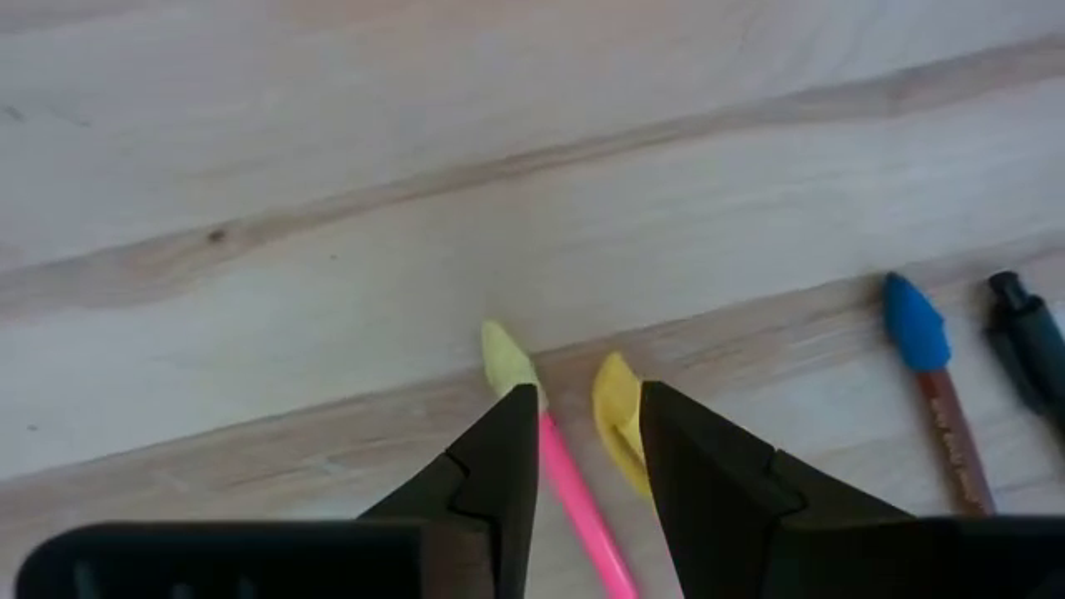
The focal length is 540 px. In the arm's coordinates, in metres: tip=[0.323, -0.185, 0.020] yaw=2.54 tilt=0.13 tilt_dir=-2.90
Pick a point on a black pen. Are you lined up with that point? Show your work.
Black pen: at (1025, 340)
Spot straight below the gripper: (565, 348)
Gap right in the image ≈ 0.124 m
Gap up in the image ≈ -0.001 m
Image right, in the arm's axes = (cos(yaw), sin(yaw)) = (cos(2.54), sin(2.54)) = (-0.824, 0.566)
Image up, in the arm's axes = (-sin(yaw), cos(yaw)) = (-0.566, -0.824)
Move = gap right × image right + gap up × image up = 0.124 × (-0.824, 0.566) + (-0.001) × (-0.566, -0.824) = (-0.102, 0.071) m
Target = tip + move = (0.323, -0.185) + (-0.102, 0.071) = (0.221, -0.114) m
Length of the move = √((-0.102)² + 0.071²) = 0.124 m
Lined up (within 0.02 m)? 0.124 ≥ 0.02, so no
